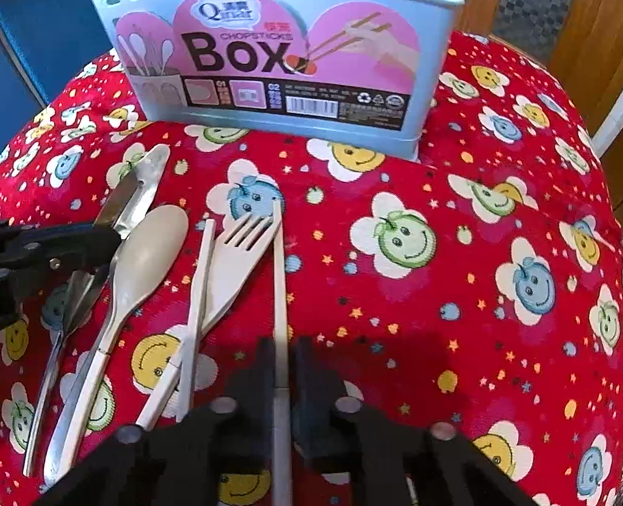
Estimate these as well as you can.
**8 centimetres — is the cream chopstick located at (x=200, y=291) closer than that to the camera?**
no

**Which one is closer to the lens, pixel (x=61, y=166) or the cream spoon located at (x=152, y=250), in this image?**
the cream spoon located at (x=152, y=250)

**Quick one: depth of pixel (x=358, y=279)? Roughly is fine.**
13 centimetres

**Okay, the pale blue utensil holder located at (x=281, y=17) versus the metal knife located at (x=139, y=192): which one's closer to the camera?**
the pale blue utensil holder

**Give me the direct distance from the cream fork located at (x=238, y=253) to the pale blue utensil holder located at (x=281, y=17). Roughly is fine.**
10 centimetres

